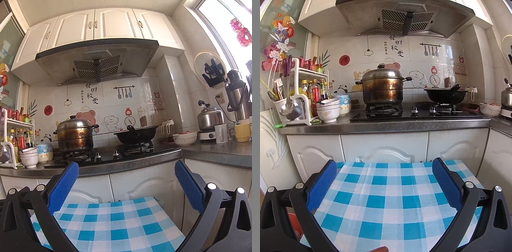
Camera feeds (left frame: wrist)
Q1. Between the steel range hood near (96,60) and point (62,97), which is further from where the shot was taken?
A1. point (62,97)

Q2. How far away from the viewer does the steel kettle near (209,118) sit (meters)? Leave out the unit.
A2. 0.613

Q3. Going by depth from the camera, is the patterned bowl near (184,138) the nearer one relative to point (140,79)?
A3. yep

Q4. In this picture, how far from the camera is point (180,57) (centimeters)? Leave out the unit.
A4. 96.2

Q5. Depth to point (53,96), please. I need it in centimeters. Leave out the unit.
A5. 103.0

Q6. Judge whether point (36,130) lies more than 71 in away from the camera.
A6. nope

